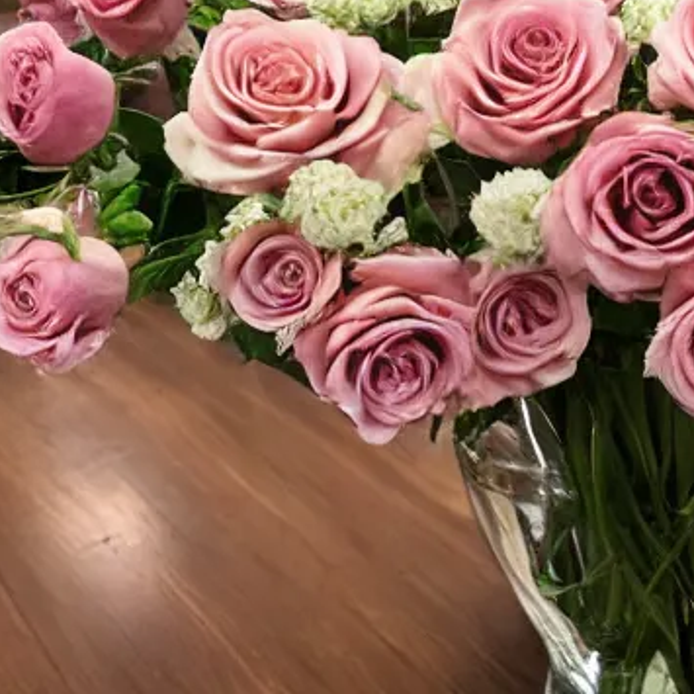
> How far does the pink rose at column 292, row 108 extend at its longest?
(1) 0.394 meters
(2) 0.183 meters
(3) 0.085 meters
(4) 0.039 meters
3
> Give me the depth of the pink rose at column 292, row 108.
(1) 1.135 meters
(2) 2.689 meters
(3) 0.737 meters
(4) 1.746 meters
3
